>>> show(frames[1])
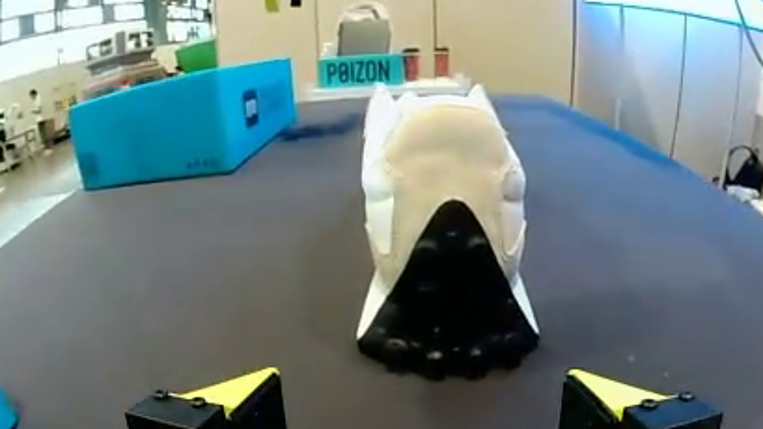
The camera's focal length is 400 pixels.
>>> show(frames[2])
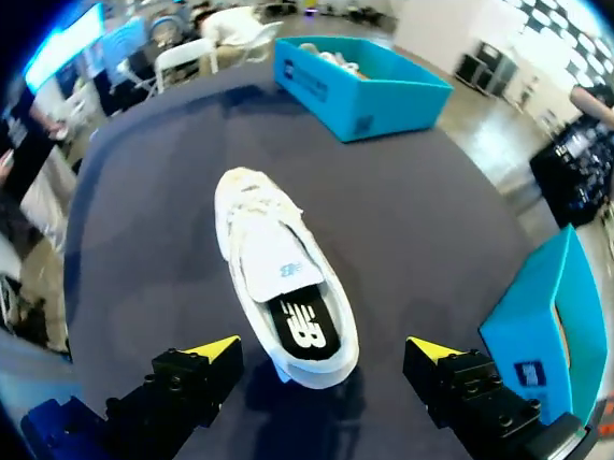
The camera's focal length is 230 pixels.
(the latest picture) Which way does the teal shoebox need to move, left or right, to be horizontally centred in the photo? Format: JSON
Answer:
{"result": "left"}
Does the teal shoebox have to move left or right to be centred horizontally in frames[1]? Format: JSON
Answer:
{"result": "right"}
